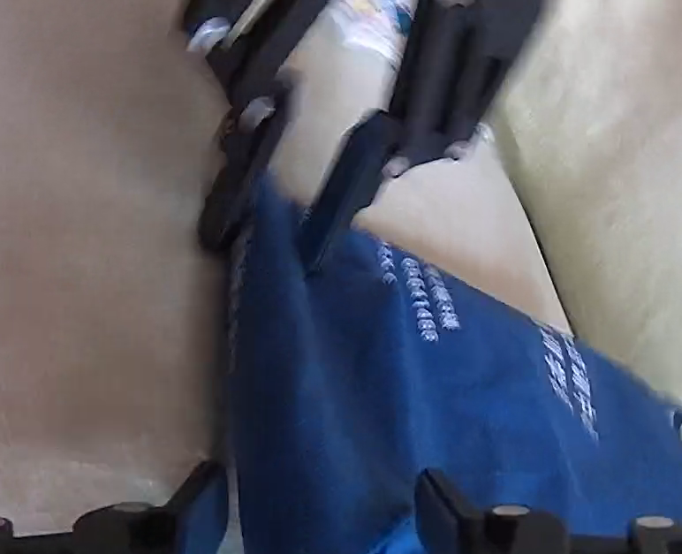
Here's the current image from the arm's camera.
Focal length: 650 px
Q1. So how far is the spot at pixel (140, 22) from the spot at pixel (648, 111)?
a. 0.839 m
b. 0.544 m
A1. b. 0.544 m

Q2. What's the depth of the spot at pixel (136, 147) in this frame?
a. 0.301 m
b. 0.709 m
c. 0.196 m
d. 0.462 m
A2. c. 0.196 m

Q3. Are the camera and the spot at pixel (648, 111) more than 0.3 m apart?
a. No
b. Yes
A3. b. Yes

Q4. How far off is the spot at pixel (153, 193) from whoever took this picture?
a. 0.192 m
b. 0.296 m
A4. a. 0.192 m

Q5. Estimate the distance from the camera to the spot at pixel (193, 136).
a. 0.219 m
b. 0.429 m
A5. a. 0.219 m

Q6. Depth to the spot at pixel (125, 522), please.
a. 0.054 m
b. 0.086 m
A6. b. 0.086 m

